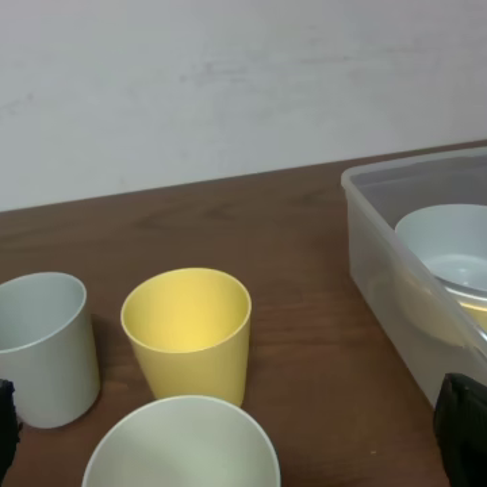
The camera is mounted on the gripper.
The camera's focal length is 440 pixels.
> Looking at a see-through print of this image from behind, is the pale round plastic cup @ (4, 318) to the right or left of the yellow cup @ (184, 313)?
Right
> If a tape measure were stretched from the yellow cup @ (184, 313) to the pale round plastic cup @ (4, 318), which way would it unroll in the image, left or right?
Left
